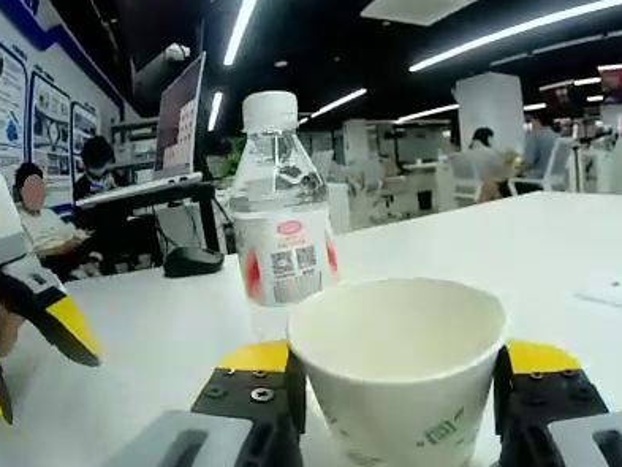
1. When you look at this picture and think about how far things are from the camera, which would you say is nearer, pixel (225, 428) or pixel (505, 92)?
pixel (225, 428)
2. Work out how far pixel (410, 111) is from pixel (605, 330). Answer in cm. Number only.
521
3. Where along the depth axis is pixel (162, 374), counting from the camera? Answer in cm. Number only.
23
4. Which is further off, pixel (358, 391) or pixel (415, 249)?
pixel (415, 249)
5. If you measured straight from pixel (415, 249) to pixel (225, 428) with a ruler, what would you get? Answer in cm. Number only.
45
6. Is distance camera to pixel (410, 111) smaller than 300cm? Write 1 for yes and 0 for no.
0
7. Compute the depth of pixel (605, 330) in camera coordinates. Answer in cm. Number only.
17
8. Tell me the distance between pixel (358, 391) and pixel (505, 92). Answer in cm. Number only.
523
